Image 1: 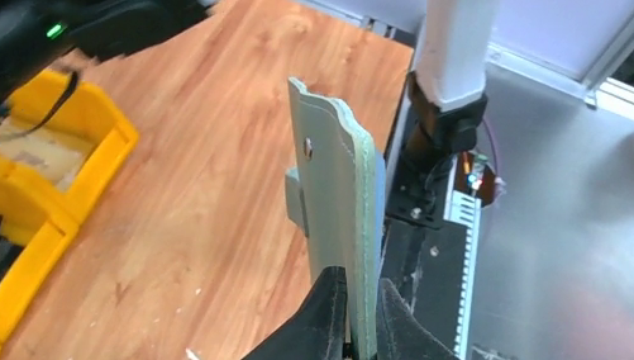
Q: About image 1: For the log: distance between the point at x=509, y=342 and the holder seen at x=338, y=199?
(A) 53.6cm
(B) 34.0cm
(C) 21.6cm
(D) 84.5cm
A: A
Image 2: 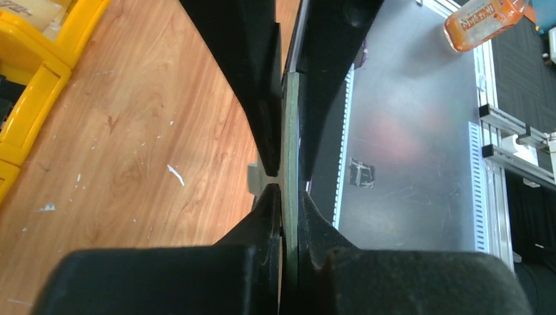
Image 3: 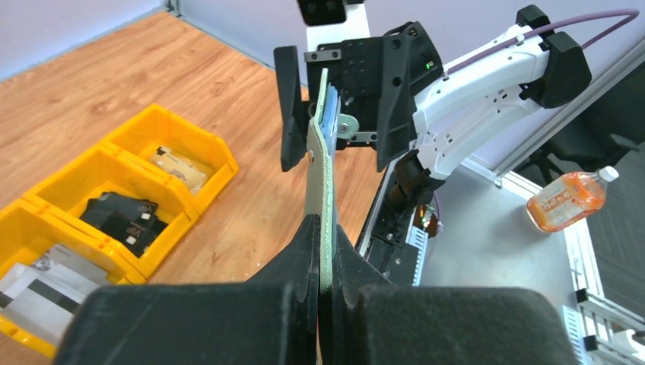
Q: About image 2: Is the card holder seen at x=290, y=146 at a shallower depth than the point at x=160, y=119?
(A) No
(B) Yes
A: B
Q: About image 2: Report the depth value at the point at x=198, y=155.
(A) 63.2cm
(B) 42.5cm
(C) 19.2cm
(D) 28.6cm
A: B
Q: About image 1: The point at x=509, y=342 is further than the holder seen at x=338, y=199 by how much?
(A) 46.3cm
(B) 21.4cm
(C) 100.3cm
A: A
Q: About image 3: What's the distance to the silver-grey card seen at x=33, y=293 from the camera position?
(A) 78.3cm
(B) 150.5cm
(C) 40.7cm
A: C
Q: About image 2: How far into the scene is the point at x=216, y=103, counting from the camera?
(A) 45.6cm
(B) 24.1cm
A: A
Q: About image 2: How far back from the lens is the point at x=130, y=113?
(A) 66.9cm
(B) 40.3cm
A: B
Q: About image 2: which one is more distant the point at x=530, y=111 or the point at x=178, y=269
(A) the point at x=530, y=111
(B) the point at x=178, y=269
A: A
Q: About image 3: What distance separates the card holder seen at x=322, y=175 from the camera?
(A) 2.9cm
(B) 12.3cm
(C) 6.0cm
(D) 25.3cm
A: B
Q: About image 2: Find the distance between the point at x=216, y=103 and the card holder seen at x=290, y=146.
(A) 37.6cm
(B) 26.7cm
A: A
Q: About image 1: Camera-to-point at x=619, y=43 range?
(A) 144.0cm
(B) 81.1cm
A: B
